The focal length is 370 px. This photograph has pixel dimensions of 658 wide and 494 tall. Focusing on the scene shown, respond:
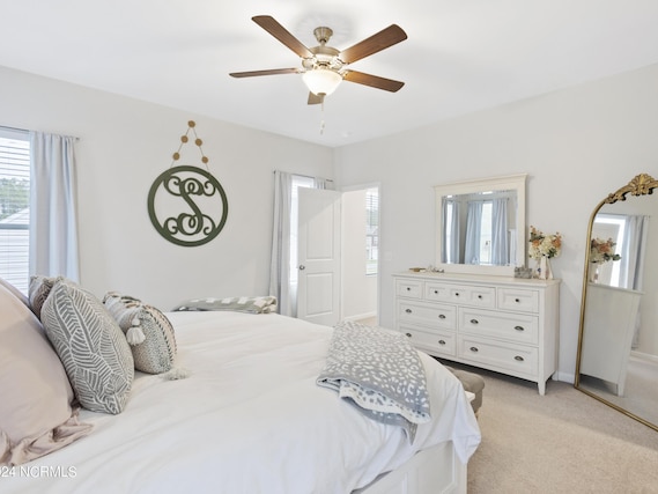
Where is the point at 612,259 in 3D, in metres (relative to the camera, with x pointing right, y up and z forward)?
(2.26, -0.10, 2.85)

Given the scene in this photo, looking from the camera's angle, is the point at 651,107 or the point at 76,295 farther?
the point at 651,107

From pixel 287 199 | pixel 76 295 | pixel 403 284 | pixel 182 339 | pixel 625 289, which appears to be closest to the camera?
pixel 76 295

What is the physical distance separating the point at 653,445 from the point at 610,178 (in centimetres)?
200

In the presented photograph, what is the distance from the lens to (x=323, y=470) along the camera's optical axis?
1.10 meters

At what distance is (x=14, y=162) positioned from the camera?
3.16 meters

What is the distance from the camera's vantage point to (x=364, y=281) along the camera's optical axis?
619 cm

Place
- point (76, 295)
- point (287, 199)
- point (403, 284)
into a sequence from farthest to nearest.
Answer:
point (287, 199) > point (403, 284) > point (76, 295)

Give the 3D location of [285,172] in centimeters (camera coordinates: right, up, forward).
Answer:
(-57, 97, 484)

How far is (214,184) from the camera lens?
4236mm

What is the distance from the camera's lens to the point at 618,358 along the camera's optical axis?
2.76 m

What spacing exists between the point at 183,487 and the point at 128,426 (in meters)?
0.29

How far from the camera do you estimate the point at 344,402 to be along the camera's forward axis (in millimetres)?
1284

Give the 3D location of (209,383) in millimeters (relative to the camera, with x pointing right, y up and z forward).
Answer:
(-439, -505, 1387)

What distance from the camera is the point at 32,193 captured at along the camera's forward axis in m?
3.19

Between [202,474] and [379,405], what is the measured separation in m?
0.60

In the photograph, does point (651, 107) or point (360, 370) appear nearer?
point (360, 370)

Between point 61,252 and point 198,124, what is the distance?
183cm

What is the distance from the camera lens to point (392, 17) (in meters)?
2.24

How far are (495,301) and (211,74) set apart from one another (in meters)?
3.13

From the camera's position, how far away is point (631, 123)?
9.44 feet

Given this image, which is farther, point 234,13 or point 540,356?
point 540,356

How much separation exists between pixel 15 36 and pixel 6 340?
2.62 meters
